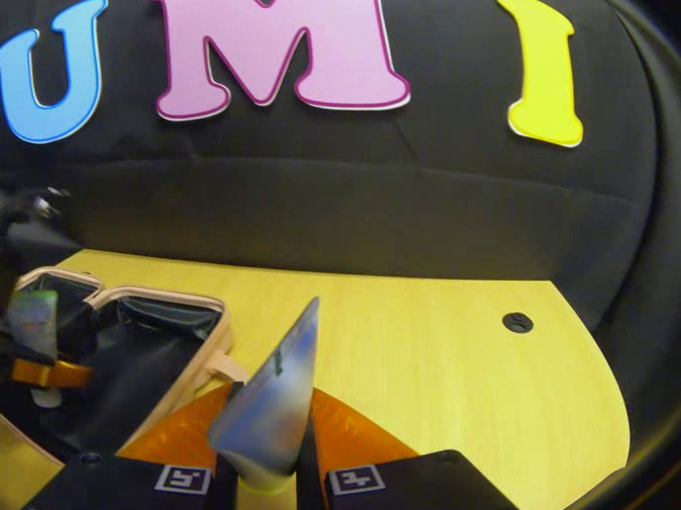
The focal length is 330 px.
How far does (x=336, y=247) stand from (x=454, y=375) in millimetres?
300

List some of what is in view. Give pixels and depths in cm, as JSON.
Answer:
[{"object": "pale yellow wood-grain worktop", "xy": [439, 377], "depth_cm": 36.7}, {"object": "small round black grommet", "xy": [517, 322], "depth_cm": 45.9}]

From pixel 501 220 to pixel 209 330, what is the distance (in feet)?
1.62

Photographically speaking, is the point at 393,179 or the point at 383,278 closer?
the point at 393,179

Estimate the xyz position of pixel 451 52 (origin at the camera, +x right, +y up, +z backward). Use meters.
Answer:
(0.179, 0.309, -0.340)

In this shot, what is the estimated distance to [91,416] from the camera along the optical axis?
0.791 ft

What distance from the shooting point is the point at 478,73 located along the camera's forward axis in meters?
0.35

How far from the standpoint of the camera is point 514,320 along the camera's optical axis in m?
0.46

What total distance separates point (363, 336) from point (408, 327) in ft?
0.24

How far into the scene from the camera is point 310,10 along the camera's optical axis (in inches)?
11.83

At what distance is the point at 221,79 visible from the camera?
34.8 cm

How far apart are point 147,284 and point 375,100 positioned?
20.56 inches

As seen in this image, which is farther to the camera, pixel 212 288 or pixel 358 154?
pixel 212 288

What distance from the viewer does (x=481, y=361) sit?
0.39m

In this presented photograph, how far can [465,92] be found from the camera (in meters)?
0.37

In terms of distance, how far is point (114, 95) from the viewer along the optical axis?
33.7cm

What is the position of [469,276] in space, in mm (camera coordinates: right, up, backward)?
(248, -45, -567)
